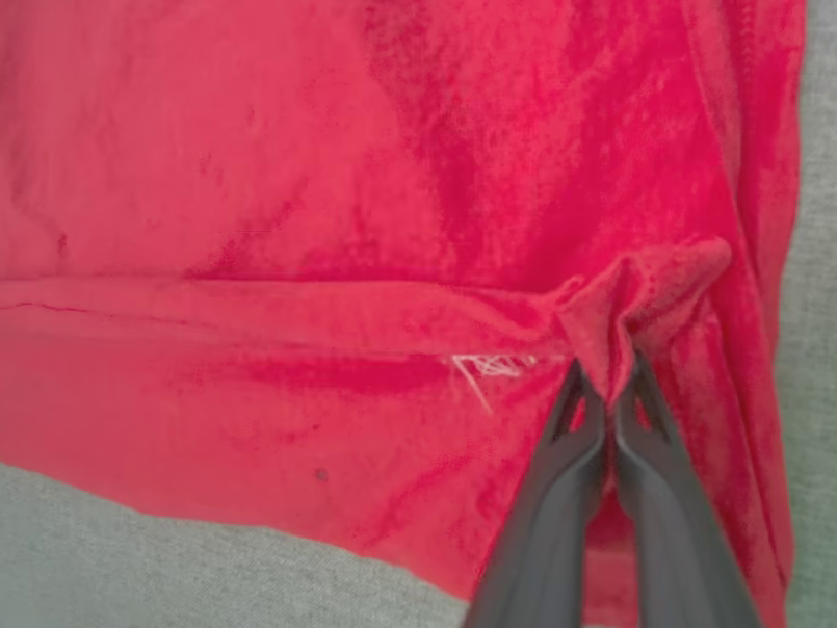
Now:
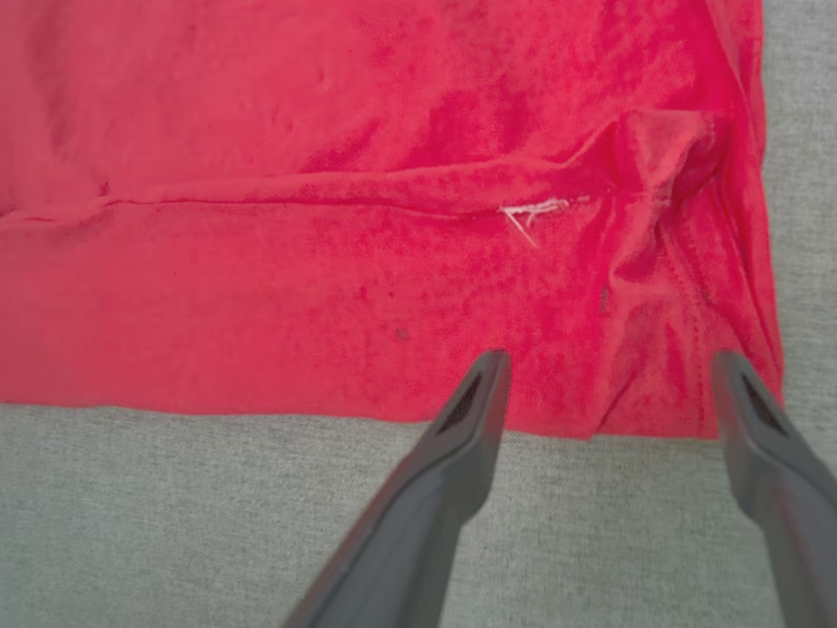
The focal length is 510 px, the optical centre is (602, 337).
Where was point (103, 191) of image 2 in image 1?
[56, 250]
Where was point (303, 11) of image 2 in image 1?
[233, 30]
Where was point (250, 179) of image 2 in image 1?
[182, 244]
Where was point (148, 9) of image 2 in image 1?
[93, 33]
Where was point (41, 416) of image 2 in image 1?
[37, 471]
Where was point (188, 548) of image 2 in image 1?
[166, 618]
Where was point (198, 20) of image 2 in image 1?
[135, 45]
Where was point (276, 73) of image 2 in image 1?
[206, 111]
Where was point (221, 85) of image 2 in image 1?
[156, 127]
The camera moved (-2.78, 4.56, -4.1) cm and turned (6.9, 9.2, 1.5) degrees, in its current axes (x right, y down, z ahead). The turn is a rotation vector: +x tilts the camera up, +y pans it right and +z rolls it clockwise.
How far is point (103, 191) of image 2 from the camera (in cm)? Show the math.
In image 1: (56, 250)
Lens distortion: too large to triangulate
Depth ≈ 17.5 cm
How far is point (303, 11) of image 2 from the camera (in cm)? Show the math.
In image 1: (233, 30)
Lens distortion: too large to triangulate
Depth ≈ 17.8 cm
